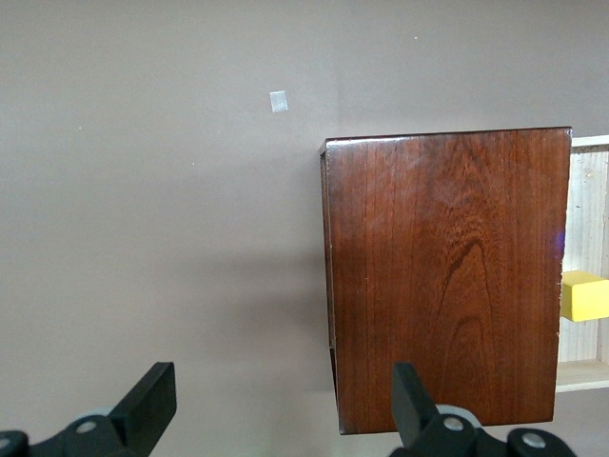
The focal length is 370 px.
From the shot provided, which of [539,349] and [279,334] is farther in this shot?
[279,334]

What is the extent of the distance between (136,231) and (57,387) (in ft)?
1.064

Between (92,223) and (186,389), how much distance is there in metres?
0.328

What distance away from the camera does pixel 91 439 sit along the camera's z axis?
10.5cm

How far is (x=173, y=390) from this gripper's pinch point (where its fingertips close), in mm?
47

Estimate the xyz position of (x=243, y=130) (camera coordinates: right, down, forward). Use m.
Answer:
(-0.101, -0.160, 0.578)

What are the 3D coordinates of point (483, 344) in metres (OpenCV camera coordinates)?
(0.201, 0.127, 0.418)

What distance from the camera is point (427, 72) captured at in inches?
22.29

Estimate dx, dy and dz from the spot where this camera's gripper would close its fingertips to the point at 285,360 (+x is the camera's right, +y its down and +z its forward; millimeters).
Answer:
(-27, 160, 477)

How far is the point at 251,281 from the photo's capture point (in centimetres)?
61.8

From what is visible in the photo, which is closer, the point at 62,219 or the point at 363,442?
the point at 62,219

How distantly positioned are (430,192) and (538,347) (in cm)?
22.2

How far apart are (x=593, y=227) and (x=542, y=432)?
519mm

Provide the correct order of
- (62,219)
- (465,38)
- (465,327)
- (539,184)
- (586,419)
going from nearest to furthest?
(539,184)
(465,327)
(465,38)
(62,219)
(586,419)

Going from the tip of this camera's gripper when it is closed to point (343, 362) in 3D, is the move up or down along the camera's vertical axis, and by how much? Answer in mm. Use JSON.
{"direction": "down", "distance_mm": 85}

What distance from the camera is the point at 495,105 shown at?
1.885ft

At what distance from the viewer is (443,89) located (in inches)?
22.46

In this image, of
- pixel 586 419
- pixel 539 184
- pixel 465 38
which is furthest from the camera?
pixel 586 419

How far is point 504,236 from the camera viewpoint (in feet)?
1.302

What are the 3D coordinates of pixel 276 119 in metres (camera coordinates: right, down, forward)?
(-0.049, -0.177, 0.576)

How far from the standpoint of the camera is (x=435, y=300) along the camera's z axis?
0.408 m

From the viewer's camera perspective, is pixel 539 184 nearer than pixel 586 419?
Yes

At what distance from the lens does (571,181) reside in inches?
19.09

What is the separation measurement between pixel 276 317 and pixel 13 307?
448mm

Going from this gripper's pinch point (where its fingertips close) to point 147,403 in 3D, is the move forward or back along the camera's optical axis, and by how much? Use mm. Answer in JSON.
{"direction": "back", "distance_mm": 38}

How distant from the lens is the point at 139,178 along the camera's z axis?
0.589 meters

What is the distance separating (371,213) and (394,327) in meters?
0.132
